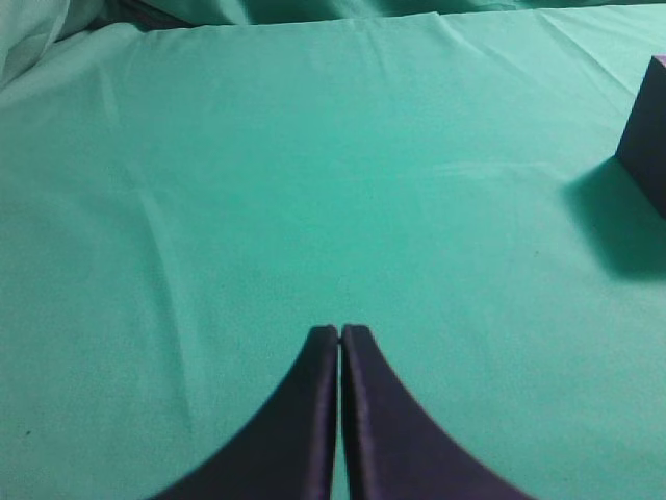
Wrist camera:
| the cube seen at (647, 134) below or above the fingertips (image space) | above |
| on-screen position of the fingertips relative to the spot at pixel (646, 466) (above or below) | above |
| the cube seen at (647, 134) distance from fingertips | 33.1 cm |
